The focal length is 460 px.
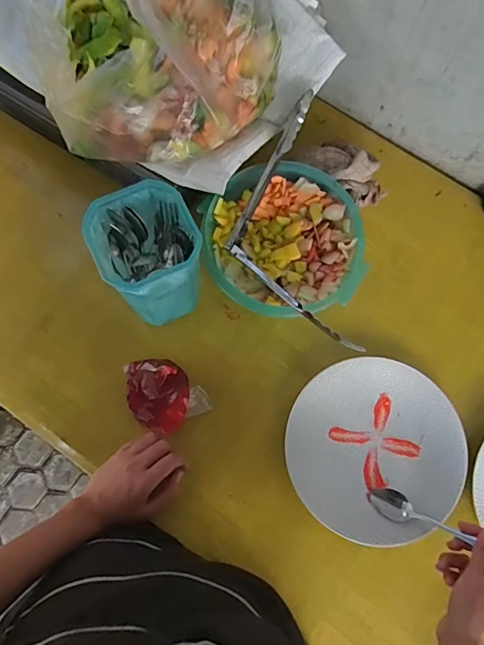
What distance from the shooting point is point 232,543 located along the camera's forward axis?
20.14 inches

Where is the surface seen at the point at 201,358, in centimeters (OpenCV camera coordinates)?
(-4.9, 4.5, 56.0)

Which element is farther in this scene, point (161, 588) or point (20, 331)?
point (20, 331)

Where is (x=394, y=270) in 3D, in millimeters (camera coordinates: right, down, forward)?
(203, -70, 606)

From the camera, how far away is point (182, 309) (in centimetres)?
55.9

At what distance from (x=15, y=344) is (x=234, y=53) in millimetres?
411

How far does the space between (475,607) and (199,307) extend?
1.365 ft

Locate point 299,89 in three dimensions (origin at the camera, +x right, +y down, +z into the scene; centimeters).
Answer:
(7.0, -28.5, 55.5)

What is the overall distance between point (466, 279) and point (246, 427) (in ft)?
1.154

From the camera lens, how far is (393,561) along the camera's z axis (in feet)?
1.637

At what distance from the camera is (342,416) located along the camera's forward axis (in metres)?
0.539

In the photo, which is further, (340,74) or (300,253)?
(340,74)

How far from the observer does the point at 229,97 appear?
1.603ft

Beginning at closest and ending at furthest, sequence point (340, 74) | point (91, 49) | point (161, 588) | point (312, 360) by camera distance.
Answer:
point (161, 588) < point (91, 49) < point (312, 360) < point (340, 74)

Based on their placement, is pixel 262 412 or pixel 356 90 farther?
pixel 356 90

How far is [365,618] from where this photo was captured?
1.614 ft

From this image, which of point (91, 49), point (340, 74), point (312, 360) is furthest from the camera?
point (340, 74)

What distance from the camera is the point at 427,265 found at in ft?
2.008

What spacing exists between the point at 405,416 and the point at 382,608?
208 millimetres

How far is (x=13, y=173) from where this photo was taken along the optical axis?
61.3 centimetres

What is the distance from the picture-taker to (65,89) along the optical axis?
406mm

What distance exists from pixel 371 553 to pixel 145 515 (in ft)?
0.828

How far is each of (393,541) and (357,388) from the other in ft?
0.556
